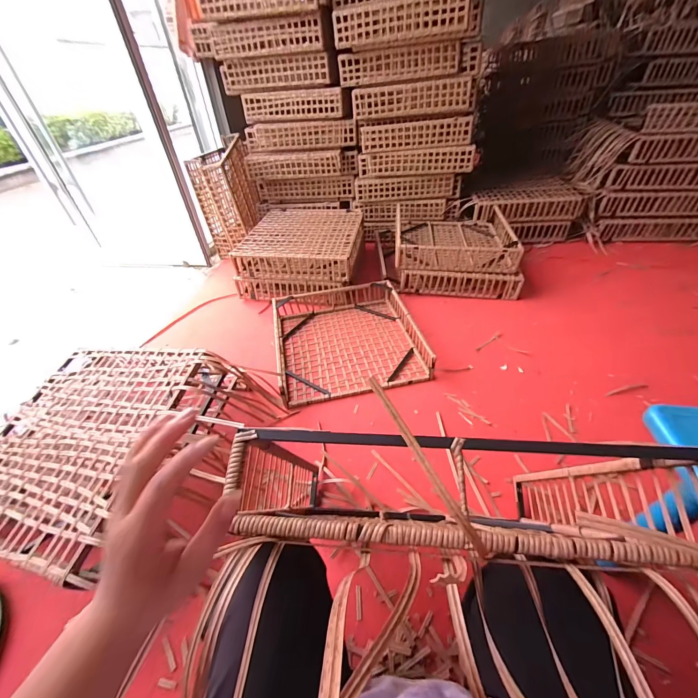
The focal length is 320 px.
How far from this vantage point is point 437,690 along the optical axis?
1.298ft

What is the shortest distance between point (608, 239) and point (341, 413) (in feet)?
7.118

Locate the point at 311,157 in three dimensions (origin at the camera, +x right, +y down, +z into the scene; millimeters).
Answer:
(-241, -1219, 2028)

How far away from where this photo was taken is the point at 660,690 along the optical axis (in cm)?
67.2

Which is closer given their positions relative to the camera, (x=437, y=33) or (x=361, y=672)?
(x=361, y=672)

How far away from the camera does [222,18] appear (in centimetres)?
165.1

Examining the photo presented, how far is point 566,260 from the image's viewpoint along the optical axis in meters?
2.137

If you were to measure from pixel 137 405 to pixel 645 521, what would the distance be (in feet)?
4.478

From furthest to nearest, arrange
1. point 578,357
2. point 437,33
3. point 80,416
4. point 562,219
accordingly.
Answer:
1. point 562,219
2. point 437,33
3. point 578,357
4. point 80,416

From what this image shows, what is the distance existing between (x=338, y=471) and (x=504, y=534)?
74.0 cm

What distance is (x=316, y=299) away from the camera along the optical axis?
5.760 feet

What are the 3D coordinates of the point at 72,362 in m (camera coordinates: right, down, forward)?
(-1.015, 0.052, 1.159)

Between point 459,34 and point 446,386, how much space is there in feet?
5.521

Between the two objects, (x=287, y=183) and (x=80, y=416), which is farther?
(x=287, y=183)

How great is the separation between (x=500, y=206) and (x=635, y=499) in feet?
5.878

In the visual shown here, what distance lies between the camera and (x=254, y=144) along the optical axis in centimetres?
207.2

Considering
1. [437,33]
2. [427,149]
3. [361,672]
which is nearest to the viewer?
[361,672]

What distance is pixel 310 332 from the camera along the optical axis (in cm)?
163.2

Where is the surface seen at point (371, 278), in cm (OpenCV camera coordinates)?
(16.9, -52.5, 236.8)

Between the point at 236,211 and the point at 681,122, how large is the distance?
2585 mm

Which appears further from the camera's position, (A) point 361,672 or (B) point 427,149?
(B) point 427,149

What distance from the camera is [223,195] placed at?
1.936 meters

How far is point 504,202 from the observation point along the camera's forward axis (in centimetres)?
203.4
